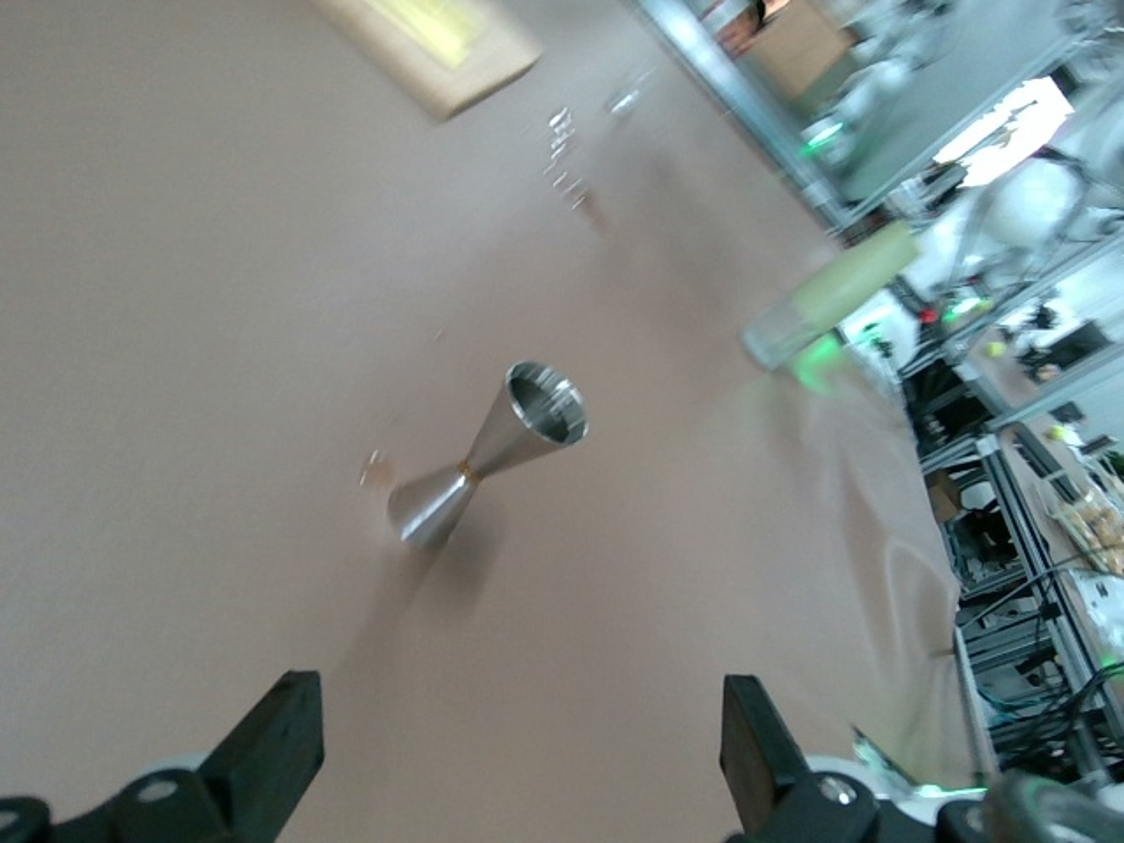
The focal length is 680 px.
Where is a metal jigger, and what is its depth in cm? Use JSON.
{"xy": [418, 501], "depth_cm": 36.4}
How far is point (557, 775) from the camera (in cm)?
35.2
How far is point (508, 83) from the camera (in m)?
0.828
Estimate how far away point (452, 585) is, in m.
0.373
